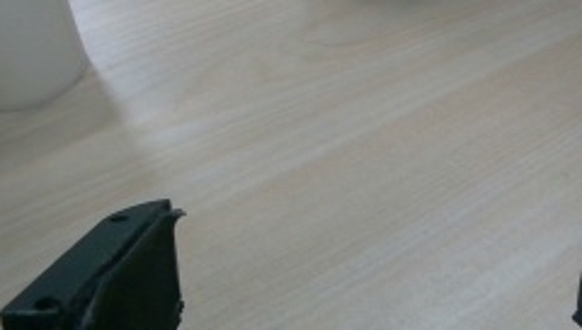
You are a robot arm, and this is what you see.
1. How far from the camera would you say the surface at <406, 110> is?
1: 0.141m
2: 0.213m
2: 0.213m
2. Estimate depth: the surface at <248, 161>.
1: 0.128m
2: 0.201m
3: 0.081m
2: 0.201m
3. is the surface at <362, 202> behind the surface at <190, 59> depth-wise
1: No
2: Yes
1: No
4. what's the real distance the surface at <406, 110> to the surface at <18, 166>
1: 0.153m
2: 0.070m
1: 0.153m
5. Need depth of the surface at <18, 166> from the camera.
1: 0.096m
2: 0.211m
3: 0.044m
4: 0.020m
2: 0.211m
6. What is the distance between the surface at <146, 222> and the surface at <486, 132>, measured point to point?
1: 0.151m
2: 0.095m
1: 0.151m
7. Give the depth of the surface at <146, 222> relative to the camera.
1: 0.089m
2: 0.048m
1: 0.089m
